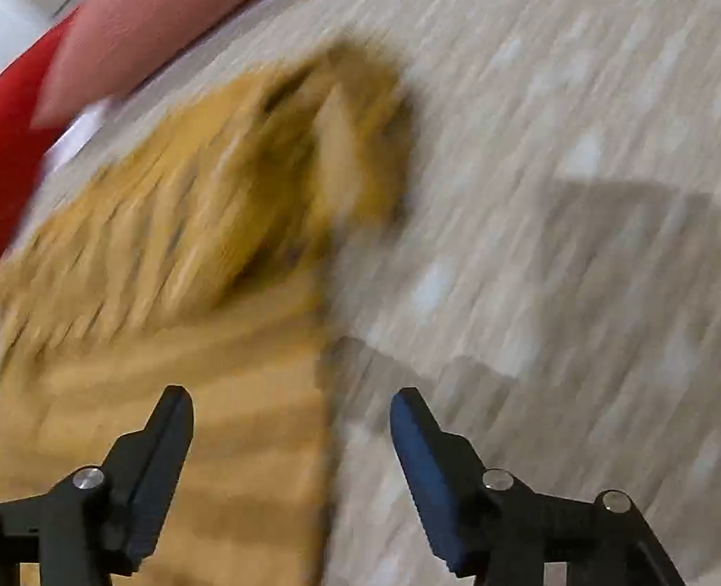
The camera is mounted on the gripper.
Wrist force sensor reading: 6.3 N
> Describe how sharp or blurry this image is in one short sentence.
The scene is noticeably motion-blurred, though the gripper fingers look fairly sharp.
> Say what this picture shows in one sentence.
Two dark gripper fingers are above a mustard-yellow striped cloth, partly bunched up, on a mottled grey-beige surface, with red and pink items in the upper left corner.
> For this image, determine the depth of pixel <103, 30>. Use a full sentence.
The depth of pixel <103, 30> is 0.384m.
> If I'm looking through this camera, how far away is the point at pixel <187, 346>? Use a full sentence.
The point at pixel <187, 346> has a depth from the camera of 0.198m.
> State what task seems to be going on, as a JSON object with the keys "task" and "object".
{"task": "handling or folding cloth", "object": "mustard-yellow striped fabric"}
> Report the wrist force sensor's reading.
6.3 N
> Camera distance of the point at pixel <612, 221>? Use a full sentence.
From where the picture was taken, the point at pixel <612, 221> is about 0.132m away.
